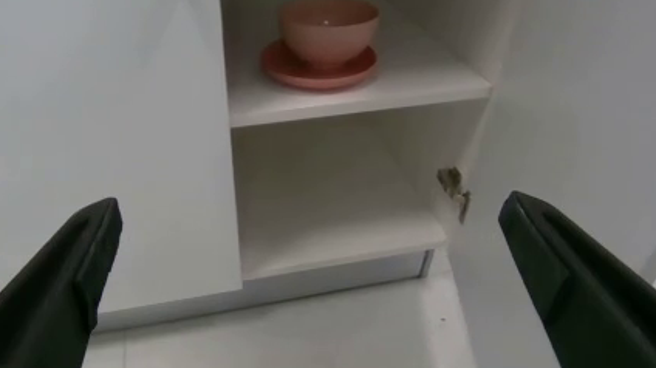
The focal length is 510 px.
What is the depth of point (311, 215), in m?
0.906
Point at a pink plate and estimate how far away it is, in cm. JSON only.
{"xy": [285, 67], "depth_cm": 69.6}
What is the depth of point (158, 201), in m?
0.661
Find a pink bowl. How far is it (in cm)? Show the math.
Pixel: (330, 28)
Endpoints: (282, 33), (373, 33)
Span in the image = 373 - 282 = 91 px
Physical span ≈ 12.3 cm
Depth = focal length * physical span / span in the image = 510 * 12.3 / 91 = 68.9 cm
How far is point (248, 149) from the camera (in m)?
1.027
